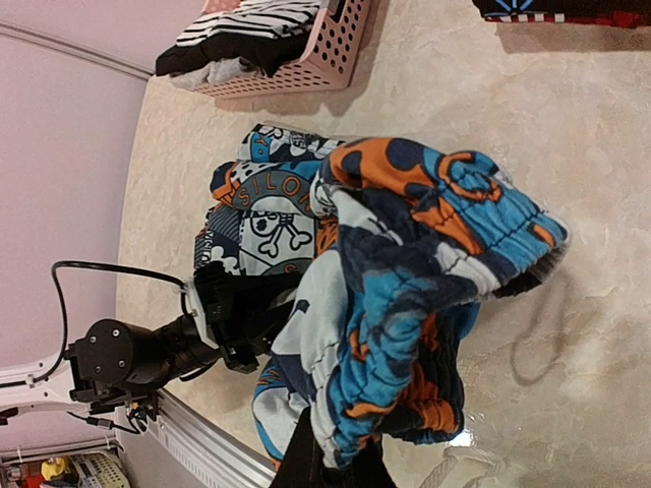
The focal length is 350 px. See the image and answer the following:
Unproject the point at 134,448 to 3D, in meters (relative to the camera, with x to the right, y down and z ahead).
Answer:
(-0.476, 0.509, 0.663)

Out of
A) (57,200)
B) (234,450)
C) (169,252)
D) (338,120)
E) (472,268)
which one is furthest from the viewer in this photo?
(57,200)

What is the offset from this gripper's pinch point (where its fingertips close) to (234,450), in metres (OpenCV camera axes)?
(-0.136, 0.249, 0.337)

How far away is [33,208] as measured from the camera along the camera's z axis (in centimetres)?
59.9

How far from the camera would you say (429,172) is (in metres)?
0.08

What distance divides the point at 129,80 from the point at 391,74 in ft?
2.60

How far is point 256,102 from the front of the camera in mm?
464

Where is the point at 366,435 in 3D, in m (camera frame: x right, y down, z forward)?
(0.008, 0.039, 0.062)

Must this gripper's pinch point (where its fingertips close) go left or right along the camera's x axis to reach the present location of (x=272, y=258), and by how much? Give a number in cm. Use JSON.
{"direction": "left", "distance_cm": 5.3}

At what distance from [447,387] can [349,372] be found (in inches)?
1.83

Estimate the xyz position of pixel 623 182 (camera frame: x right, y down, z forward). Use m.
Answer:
(0.228, -0.047, 0.198)

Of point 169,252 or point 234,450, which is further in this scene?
point 169,252

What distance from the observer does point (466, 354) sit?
266 mm

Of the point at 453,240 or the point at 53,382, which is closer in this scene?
the point at 453,240

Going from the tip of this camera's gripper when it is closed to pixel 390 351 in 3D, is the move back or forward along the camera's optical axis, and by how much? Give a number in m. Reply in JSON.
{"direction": "back", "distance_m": 0.035}

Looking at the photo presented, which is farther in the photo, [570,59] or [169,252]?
[169,252]

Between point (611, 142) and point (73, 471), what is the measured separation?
1218mm

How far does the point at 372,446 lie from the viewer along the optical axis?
2.72 inches

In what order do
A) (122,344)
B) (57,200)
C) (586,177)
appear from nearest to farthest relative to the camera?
(586,177), (122,344), (57,200)

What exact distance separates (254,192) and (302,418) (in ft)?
0.89

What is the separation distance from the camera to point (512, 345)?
0.798ft

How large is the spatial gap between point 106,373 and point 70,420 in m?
0.75

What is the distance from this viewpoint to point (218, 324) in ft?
1.00

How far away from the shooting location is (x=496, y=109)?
0.27m

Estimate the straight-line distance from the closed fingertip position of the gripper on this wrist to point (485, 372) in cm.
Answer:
21.3

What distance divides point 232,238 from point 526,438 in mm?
328

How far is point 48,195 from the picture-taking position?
2.065 ft
